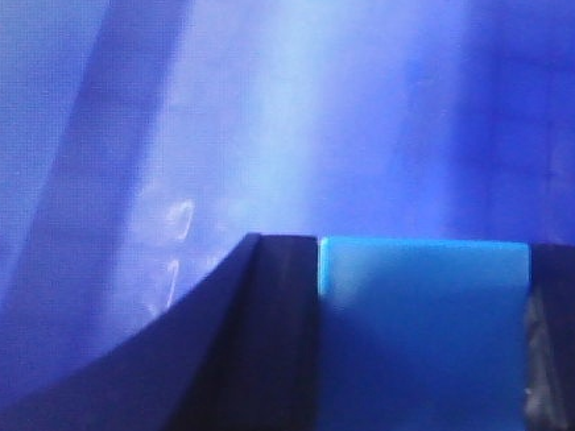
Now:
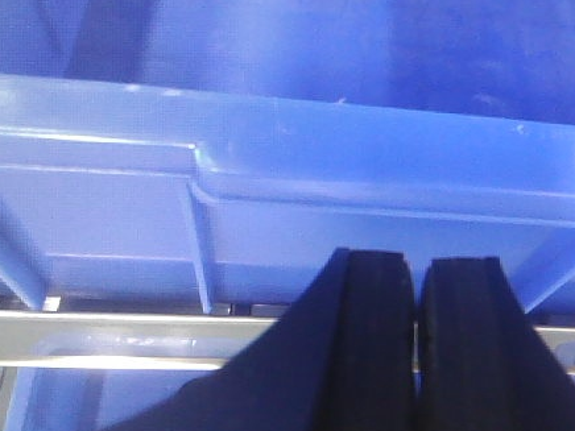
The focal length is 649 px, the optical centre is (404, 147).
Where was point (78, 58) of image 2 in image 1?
[35, 248]
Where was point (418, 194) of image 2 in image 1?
out of view
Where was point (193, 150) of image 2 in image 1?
out of view
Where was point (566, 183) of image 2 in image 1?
out of view
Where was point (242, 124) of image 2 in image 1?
out of view
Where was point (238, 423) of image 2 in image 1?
on the gripper
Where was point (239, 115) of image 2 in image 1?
out of view
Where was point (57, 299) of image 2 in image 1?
out of view
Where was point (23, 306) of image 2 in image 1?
out of view
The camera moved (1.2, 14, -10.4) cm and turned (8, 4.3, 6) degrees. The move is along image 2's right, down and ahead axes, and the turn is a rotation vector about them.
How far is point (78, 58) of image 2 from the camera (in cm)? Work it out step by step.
In image 1: (35, 248)
Lens distortion: small
Without the rotation = (35, 248) rotated by (-8, -4.3, -6) degrees = (-29, 395)
Shift in y = 395 - 58 = 337 px
Pixels from centre = 395 - 147 = 248 px
Depth = (focal length * move down - pixels from centre * move ahead) / shift = (649 * 14 - 248 * (-10.4)) / 337 = (9086 - (-2579.2)) / 337 = 11665.2 / 337 = 34.6 cm
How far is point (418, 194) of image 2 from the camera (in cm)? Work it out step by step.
In image 1: out of view, so can't triangulate
Depth ≈ 16.2 cm
